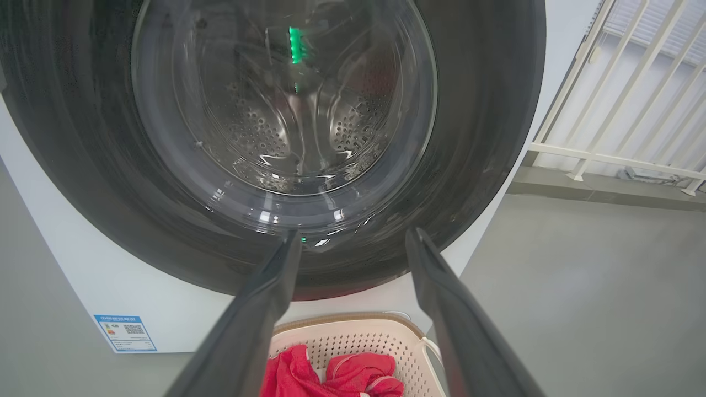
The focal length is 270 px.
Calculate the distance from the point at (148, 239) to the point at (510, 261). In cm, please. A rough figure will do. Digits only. 97
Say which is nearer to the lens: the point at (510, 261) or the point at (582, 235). point at (510, 261)
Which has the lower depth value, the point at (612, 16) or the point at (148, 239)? point at (148, 239)
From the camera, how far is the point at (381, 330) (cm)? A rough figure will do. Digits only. 47
